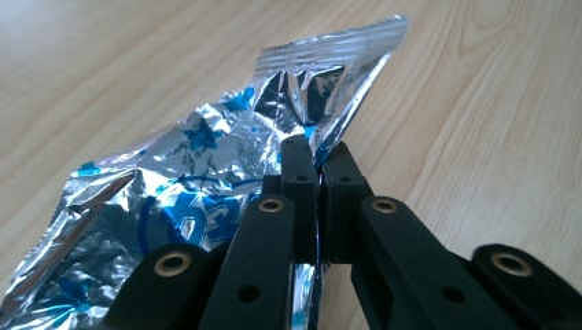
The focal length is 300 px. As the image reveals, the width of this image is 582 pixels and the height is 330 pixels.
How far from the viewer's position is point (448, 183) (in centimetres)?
13.4

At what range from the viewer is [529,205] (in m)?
0.136

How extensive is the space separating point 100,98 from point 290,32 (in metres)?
0.095

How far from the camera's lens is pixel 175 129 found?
0.104 meters

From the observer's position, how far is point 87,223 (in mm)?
87

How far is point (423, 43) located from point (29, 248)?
20.0 centimetres

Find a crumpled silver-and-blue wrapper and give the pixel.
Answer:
[206,179]

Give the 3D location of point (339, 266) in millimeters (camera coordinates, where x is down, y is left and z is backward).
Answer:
(36, -17, -107)

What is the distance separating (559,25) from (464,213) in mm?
163

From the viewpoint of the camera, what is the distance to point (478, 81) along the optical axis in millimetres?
163

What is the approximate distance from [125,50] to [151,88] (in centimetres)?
2.5

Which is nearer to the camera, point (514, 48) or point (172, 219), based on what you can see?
point (172, 219)

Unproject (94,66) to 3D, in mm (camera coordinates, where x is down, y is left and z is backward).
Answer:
(-44, 88, -131)

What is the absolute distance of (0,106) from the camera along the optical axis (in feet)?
0.389

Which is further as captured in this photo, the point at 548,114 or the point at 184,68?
the point at 548,114

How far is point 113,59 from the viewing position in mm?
134

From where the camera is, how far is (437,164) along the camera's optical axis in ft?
0.451

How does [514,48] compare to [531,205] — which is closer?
[531,205]
